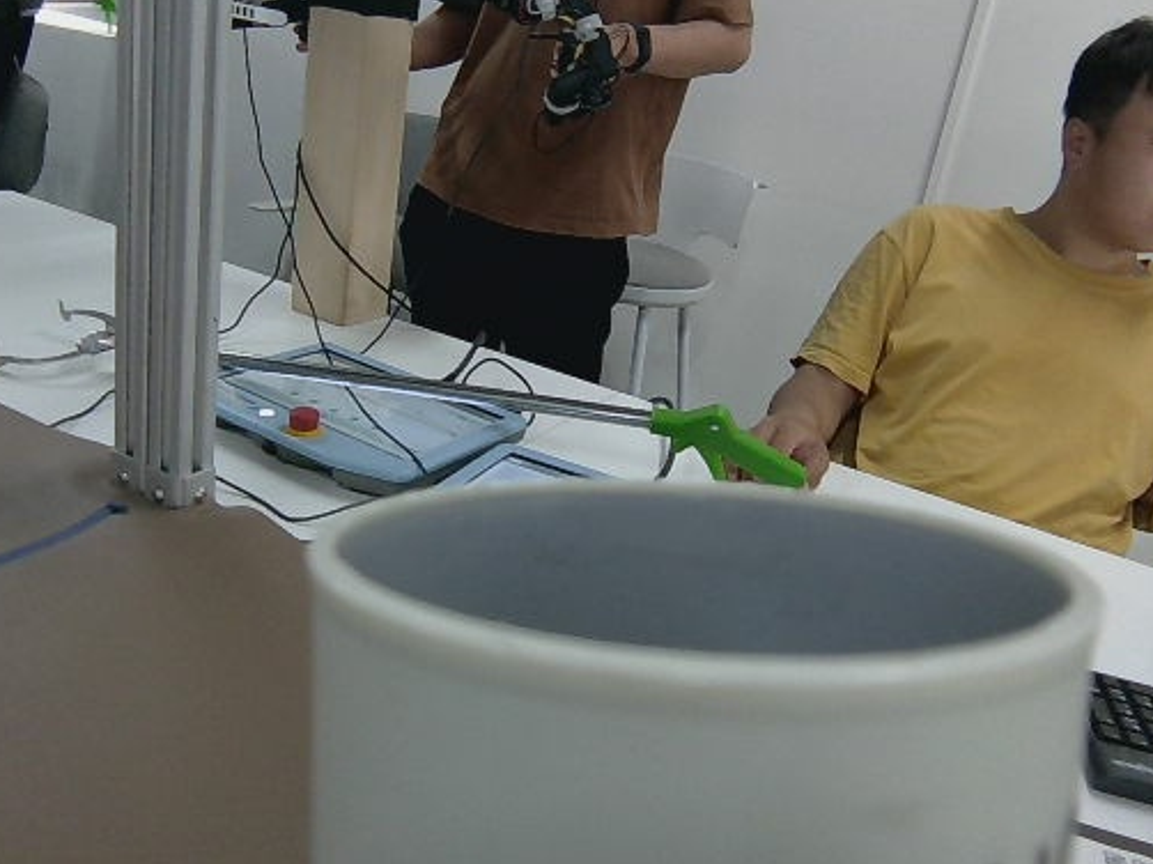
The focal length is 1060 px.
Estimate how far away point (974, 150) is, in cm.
221.1
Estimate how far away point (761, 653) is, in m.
0.173
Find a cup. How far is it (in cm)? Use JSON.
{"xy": [618, 711], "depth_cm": 9.3}
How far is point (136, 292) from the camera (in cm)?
65.3
